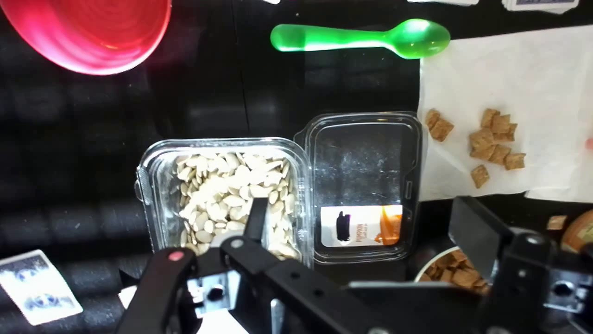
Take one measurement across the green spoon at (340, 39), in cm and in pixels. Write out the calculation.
Actual size ≈ 16.1 cm
Edge pixels: (270, 39), (450, 39)
Apparent size = 450 - 270 = 180 px
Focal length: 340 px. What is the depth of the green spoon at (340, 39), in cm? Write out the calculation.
Distance = focal length · actual size / apparent size = 340 · 16.1 / 180 = 30.4 cm
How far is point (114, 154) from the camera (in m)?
0.338
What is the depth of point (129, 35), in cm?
29.4
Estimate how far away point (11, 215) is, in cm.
35.5
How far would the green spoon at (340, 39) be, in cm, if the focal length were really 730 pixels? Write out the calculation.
Distance = focal length · actual size / apparent size = 730 · 16.1 / 180 = 65.3 cm
